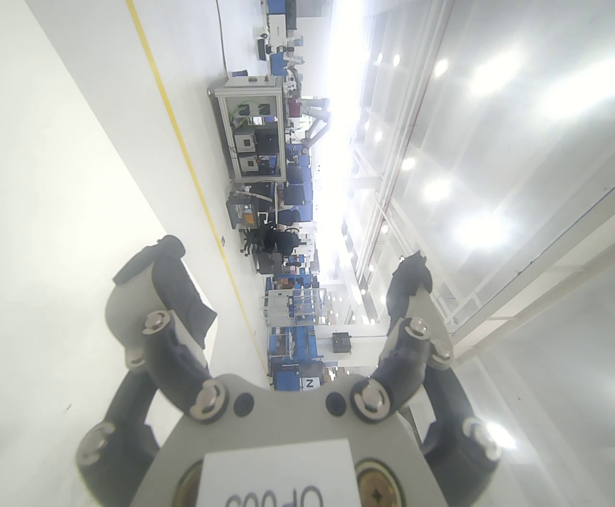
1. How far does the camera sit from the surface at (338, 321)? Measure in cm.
823.0 centimetres
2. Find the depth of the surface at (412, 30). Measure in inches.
211.1 inches
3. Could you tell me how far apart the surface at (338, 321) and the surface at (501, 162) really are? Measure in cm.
645.1 centimetres
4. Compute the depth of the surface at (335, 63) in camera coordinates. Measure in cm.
594.9 centimetres
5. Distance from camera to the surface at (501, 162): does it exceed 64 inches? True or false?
true
